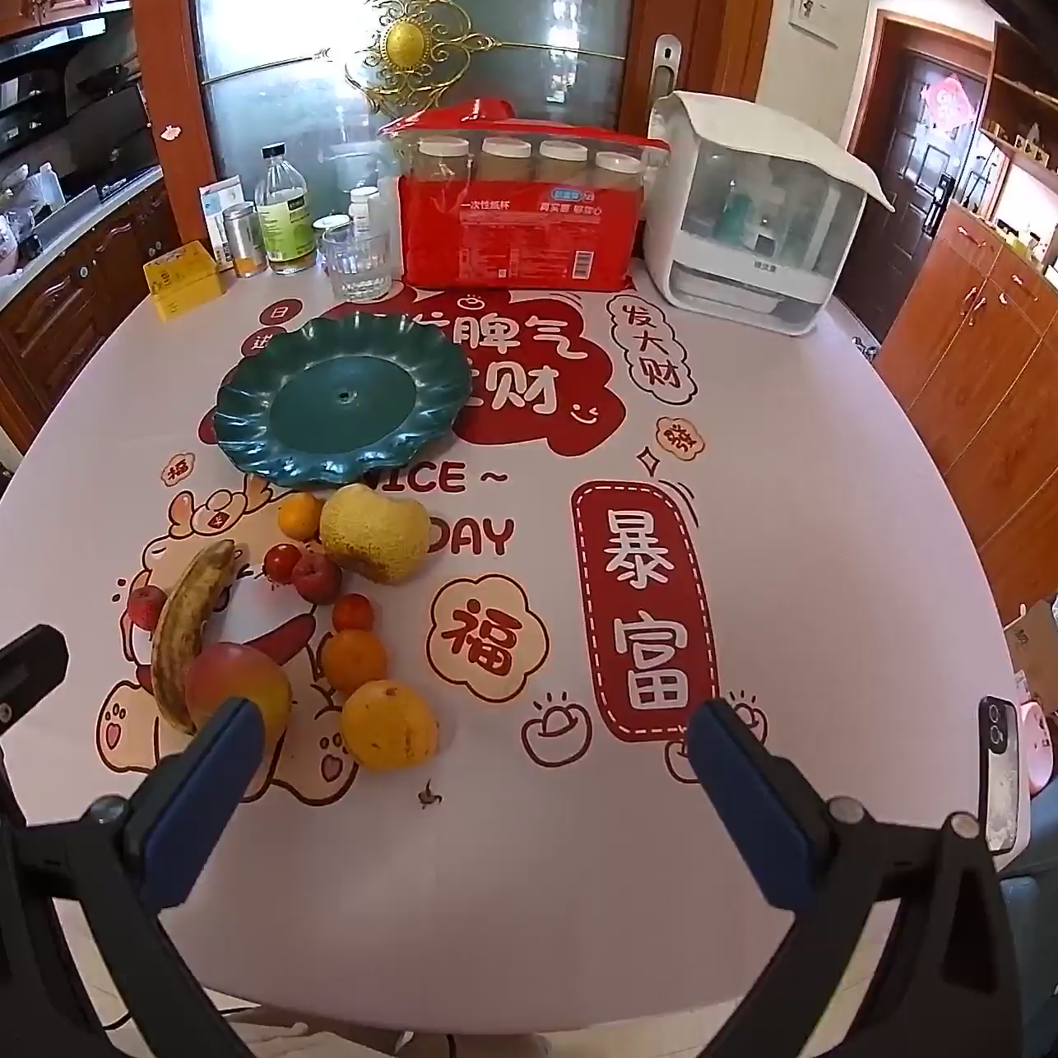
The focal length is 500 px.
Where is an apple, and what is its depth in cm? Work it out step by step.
Pixel: (316, 577)
Edges: (297, 561), (337, 596)
Size in the image = √((337 - 297)² + (596 - 561)²) = 53 px
Real size ≈ 3.6 cm
Depth = focal length × real size / size in the image = 500 × 3.6 / 53 = 34.0 cm
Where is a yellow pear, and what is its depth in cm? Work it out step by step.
Pixel: (375, 535)
Edges: (320, 519), (426, 550)
Size in the image = √((426 - 320)² + (550 - 519)²) = 110 px
Real size ≈ 7.1 cm
Depth = focal length × real size / size in the image = 500 × 7.1 / 110 = 32.3 cm
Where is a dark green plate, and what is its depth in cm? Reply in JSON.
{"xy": [339, 398], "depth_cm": 44.1}
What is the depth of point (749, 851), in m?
0.075
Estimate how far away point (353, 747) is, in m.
0.251
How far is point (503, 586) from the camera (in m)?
0.352
